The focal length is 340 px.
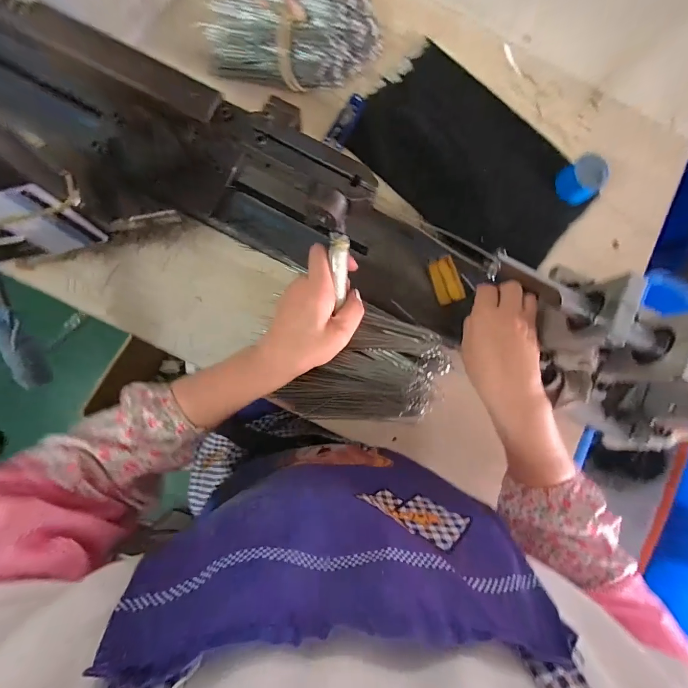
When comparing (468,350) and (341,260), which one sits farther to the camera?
(468,350)

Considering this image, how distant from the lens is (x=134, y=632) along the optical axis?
5.97 inches

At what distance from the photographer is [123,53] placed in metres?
0.272

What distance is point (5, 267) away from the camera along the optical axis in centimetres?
38.1

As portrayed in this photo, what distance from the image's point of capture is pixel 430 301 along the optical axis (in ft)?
1.330

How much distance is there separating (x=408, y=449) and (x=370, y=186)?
12.02 inches

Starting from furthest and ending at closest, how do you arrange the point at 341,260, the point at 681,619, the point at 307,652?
1. the point at 681,619
2. the point at 341,260
3. the point at 307,652

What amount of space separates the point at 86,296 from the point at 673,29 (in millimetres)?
773

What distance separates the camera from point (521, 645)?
0.542ft

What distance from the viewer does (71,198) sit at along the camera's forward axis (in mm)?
283

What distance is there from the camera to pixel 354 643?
0.487ft

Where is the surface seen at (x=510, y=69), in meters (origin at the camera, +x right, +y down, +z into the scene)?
(0.235, -0.388, 0.484)

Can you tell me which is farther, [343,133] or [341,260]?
[343,133]

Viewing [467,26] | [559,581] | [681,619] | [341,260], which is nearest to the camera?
[559,581]

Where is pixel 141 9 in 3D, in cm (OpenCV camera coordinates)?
(-24.1, -39.9, 40.9)

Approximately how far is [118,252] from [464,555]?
467 millimetres

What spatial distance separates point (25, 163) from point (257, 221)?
197 mm

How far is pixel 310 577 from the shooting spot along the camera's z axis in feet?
0.565

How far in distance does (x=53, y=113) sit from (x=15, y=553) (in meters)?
0.416

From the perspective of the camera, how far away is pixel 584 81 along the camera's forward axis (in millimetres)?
492

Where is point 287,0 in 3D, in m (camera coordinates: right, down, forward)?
(-0.068, -0.410, 0.409)

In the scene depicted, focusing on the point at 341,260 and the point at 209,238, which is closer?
the point at 341,260

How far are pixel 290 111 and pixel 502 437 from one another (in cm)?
34.1
